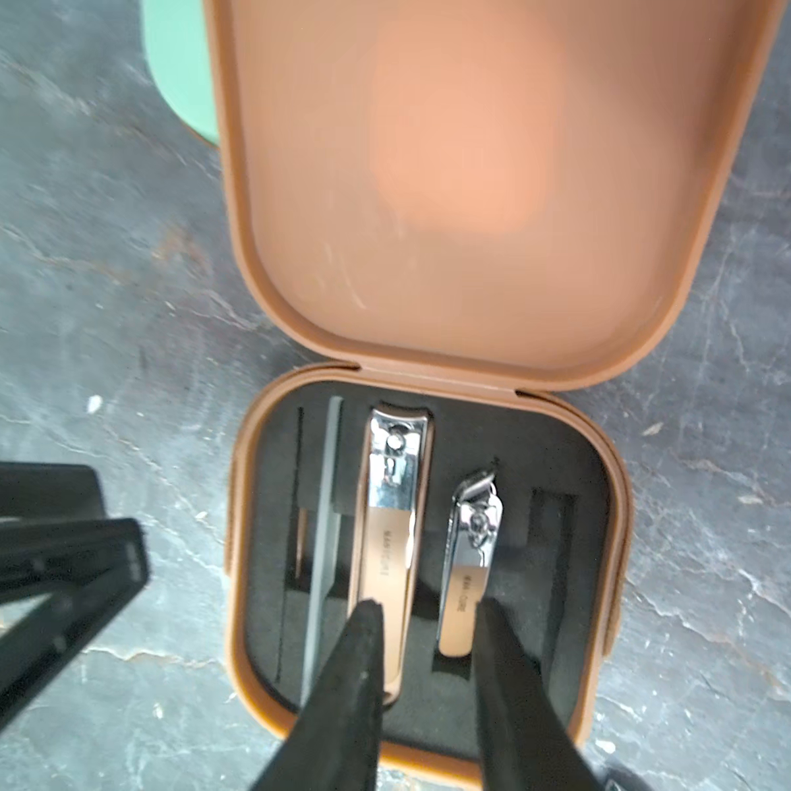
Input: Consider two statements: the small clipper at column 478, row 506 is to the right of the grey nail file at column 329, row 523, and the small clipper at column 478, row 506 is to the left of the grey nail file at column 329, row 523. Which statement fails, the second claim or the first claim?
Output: the second claim
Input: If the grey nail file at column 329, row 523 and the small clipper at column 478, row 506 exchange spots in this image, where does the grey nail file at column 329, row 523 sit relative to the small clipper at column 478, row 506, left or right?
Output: right
